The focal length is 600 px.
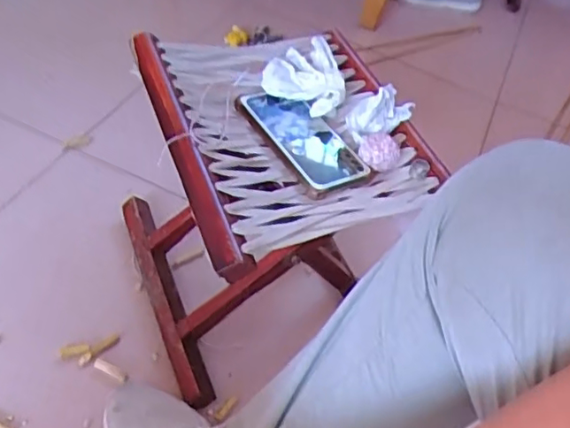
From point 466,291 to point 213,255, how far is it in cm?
21.7

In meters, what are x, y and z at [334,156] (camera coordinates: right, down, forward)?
(0.050, -0.058, 0.609)

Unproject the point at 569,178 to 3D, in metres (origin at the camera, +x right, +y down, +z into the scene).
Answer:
(0.183, -0.023, 0.387)

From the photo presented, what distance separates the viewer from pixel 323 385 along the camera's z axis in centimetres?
47.2

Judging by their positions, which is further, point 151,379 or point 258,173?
point 151,379

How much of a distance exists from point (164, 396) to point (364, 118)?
0.377 meters

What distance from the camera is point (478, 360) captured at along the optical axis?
1.245 feet

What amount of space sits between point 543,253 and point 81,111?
2.888ft

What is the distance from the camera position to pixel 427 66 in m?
1.333

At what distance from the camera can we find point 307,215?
55.6 centimetres

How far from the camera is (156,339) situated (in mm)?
766

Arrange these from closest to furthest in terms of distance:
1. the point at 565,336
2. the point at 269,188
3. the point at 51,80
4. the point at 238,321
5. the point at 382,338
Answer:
the point at 565,336 < the point at 382,338 < the point at 269,188 < the point at 238,321 < the point at 51,80

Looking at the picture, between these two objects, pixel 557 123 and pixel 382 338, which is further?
pixel 557 123

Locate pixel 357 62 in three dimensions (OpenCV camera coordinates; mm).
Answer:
(88, -185, 733)

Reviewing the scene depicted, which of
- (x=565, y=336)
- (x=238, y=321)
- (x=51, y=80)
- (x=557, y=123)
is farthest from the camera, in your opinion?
(x=557, y=123)

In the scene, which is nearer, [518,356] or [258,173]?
[518,356]

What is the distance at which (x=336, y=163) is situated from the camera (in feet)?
1.985

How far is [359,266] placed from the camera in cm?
92.7

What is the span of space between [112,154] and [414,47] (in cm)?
74.5

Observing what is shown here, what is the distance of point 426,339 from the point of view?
41.5cm

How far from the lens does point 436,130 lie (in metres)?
1.475

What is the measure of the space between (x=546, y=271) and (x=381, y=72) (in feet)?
3.215

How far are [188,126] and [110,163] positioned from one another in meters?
0.416
